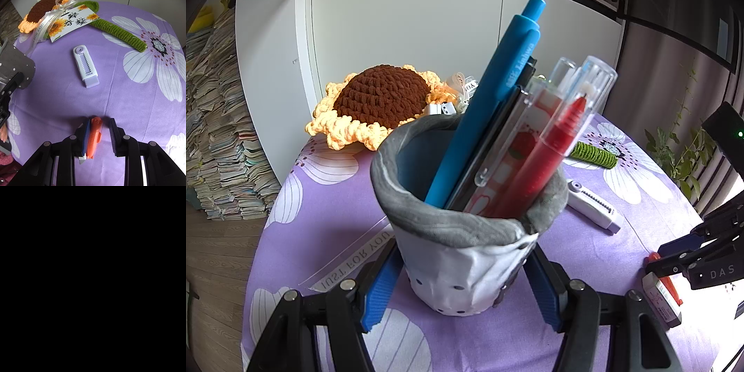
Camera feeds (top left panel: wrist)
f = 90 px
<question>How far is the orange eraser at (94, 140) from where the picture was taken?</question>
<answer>11.1 cm</answer>
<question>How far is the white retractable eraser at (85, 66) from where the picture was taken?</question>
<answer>12.7 cm</answer>
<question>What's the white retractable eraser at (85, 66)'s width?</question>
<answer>2.4 cm</answer>
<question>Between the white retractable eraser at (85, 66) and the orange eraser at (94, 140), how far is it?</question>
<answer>10.9 cm</answer>
